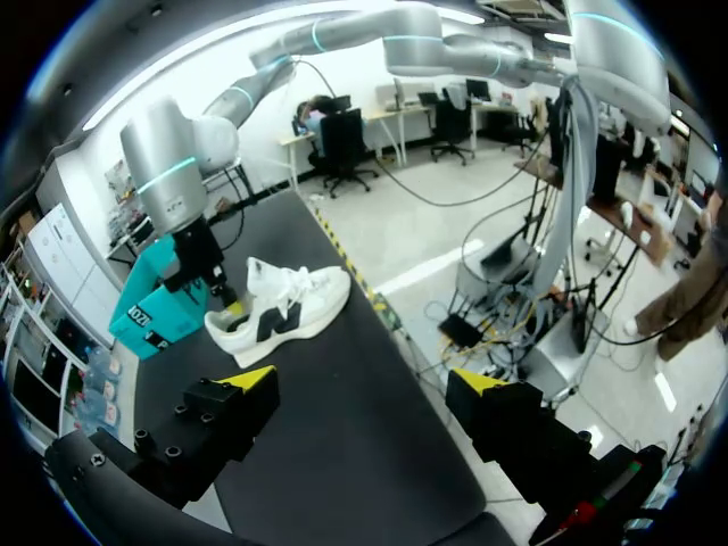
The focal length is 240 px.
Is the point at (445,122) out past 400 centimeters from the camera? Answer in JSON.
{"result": false}
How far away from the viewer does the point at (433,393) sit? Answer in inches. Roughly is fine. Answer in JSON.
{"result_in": 37}
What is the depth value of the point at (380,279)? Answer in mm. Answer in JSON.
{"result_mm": 1579}
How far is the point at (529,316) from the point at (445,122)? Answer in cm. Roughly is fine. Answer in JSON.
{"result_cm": 250}
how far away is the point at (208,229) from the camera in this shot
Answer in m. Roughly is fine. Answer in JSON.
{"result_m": 0.29}
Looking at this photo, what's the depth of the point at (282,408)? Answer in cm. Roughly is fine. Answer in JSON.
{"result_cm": 34}
